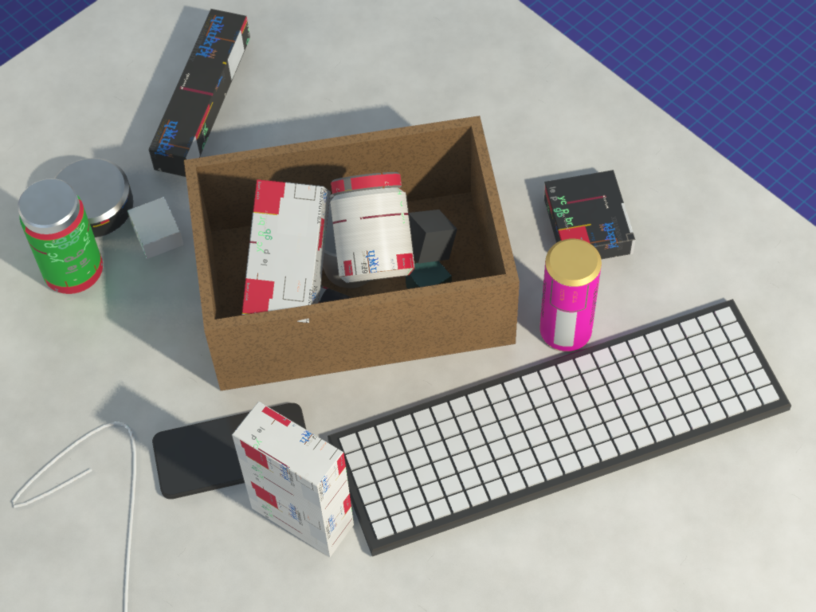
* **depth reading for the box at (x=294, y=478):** 4.7 ft.
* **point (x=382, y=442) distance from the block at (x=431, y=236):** 0.7 ft.
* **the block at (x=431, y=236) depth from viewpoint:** 5.4 ft.
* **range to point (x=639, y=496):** 5.1 ft.
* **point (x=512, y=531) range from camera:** 5.1 ft.
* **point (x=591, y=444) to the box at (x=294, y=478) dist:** 1.0 ft.
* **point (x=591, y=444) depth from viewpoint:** 5.2 ft.
